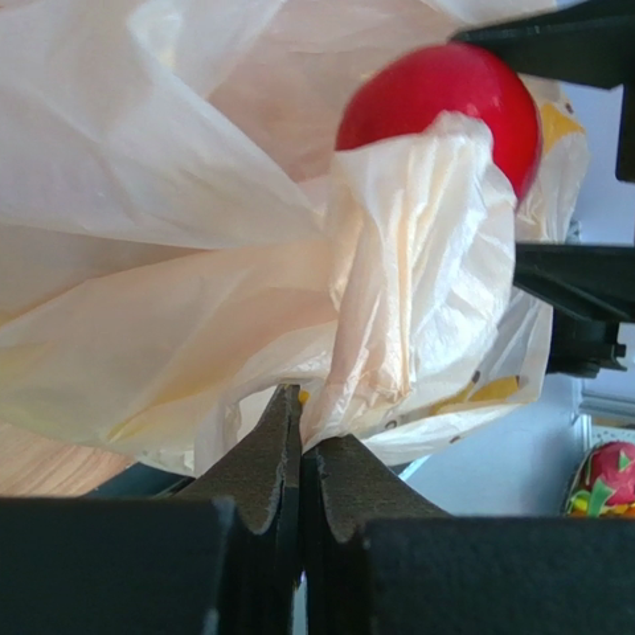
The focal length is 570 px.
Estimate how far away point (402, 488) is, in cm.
7.5
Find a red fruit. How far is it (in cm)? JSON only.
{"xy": [447, 78], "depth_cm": 18.4}
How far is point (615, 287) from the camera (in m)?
0.180
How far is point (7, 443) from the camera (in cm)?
28.2
